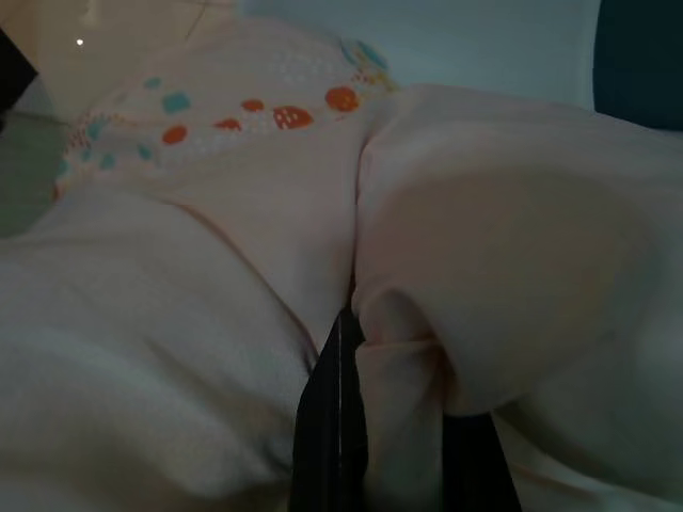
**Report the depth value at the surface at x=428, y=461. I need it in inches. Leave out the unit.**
2.5

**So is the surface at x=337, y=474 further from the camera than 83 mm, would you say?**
nope

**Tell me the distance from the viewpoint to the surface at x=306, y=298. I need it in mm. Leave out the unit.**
100

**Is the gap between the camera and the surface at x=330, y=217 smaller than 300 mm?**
yep

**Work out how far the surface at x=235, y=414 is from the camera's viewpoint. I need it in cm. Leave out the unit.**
8.5

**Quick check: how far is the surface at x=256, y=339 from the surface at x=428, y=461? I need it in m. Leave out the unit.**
0.047

